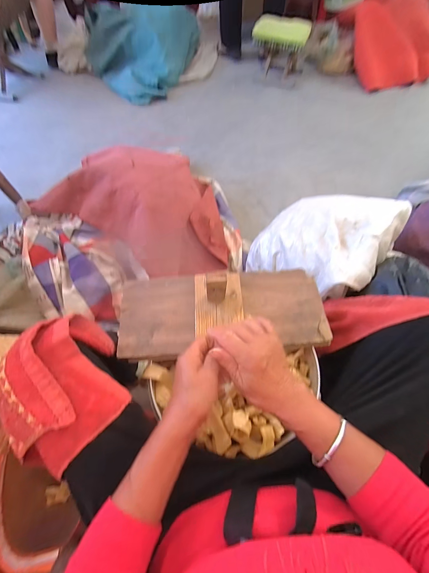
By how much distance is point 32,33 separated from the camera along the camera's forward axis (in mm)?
1649

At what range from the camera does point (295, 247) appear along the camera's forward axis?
71.6cm

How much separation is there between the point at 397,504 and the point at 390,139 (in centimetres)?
147.5

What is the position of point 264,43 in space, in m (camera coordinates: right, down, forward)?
(0.259, -1.254, 1.386)

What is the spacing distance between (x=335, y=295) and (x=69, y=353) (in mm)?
601

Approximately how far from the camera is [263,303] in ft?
1.706

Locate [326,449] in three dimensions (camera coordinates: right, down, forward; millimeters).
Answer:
(134, 194, 320)

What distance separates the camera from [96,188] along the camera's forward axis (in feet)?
2.669

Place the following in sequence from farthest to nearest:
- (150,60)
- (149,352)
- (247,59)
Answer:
1. (247,59)
2. (150,60)
3. (149,352)

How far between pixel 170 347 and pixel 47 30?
78.32 inches

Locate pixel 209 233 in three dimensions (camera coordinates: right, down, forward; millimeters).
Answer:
(-16, -174, 884)

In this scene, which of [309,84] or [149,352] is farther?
[309,84]

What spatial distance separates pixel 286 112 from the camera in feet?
4.380

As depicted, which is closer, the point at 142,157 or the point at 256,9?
the point at 142,157

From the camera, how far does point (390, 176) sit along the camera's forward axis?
1.164 meters

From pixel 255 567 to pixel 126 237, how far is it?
770 mm

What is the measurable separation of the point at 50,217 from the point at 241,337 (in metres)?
0.879

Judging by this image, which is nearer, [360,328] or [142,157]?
[360,328]

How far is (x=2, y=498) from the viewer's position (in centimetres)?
42.5

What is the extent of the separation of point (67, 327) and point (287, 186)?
39.60 inches

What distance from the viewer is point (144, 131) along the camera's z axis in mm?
1312

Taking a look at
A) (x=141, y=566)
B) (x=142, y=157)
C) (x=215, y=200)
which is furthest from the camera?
(x=215, y=200)

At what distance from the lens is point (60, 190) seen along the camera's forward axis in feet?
2.826
